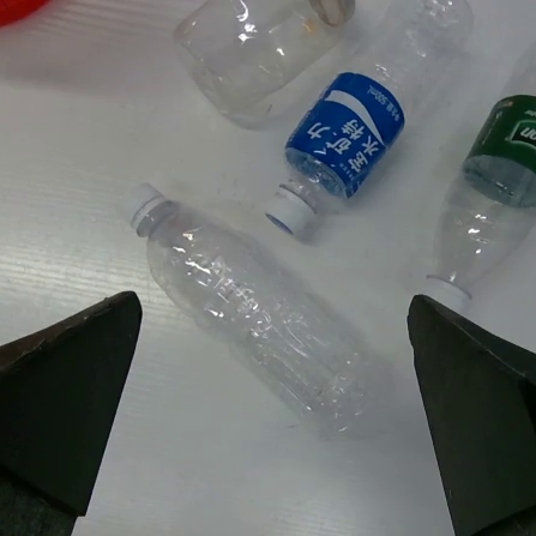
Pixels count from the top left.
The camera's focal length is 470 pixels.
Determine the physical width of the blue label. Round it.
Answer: 6 cm.
